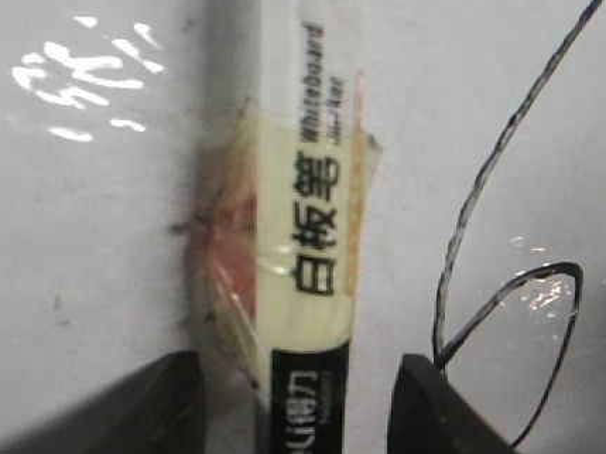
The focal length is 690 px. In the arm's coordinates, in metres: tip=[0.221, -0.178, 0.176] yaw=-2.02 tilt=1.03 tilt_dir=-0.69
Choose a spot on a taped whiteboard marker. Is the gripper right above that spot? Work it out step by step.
Taped whiteboard marker: at (311, 249)
Going straight down, the gripper lands at: (301, 403)
Offset right in the picture ≈ -0.011 m
Offset up in the picture ≈ 0.013 m
Picture right, in the arm's axes = (cos(yaw), sin(yaw)) = (cos(-2.02), sin(-2.02)) = (-0.434, -0.901)
Picture up, in the arm's axes = (-sin(yaw), cos(yaw)) = (0.901, -0.434)
Move = offset right × picture right + offset up × picture up = -0.011 × (-0.434, -0.901) + 0.013 × (0.901, -0.434) = (0.016, 0.004) m
Goal = tip + move = (0.221, -0.178) + (0.016, 0.004) = (0.237, -0.174) m
Distance to move = √(0.016² + 0.004²) = 0.016 m
Lined up (within 0.02 m)? 0.016 < 0.02, so yes
